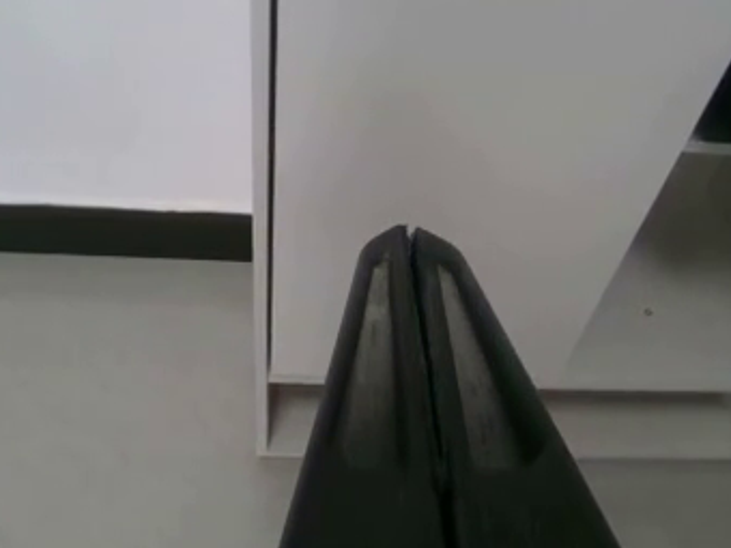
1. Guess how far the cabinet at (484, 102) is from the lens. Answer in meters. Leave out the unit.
0.364
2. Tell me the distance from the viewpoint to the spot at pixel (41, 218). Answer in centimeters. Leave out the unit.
68.6
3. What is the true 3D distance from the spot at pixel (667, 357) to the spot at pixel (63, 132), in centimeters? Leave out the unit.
57.2
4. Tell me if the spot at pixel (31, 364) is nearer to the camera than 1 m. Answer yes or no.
yes
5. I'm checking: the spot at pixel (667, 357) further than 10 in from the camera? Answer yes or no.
yes
